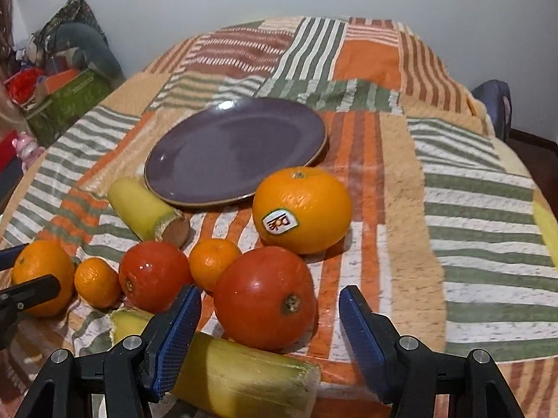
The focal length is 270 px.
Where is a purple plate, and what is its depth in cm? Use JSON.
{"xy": [217, 155], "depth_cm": 26.9}
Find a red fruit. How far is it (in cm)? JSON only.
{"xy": [153, 270], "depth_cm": 13.7}
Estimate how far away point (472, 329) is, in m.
0.109
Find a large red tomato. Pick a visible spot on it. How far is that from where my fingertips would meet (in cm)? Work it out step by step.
Where the fingertips would meet: at (270, 299), depth ~ 12.9 cm
Large red tomato: at (265, 300), depth ~ 10.8 cm
Ahead = object depth - fingertip depth = 10.8 - 12.9 = -2.1 cm
Right of the fingertips ~ -0.2 cm
Down from the fingertips ~ -0.5 cm
Distance = sqrt(ahead**2 + right**2 + down**2) = sqrt((-2.1)**2 + (-0.2)**2 + (-0.5)**2) = 2.2 cm
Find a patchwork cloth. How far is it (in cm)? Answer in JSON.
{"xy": [453, 246], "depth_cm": 15.5}
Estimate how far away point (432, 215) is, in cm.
18.0
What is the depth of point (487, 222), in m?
0.163
